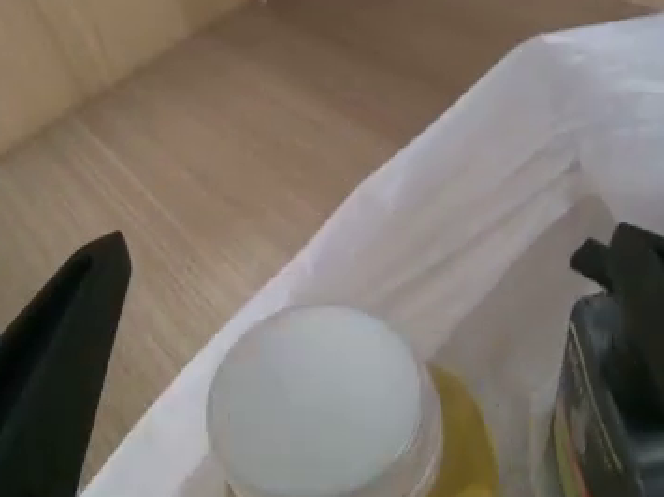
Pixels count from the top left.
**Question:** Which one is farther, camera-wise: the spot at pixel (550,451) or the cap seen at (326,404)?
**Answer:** spot at pixel (550,451)

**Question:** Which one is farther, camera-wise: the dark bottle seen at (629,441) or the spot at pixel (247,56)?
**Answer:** spot at pixel (247,56)

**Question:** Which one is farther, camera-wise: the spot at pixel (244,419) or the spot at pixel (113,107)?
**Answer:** spot at pixel (113,107)

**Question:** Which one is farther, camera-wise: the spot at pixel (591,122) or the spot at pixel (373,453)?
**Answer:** spot at pixel (591,122)

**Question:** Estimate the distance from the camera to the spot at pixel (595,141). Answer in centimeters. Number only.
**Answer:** 25.9

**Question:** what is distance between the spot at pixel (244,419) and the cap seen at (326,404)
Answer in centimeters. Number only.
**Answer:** 1.3

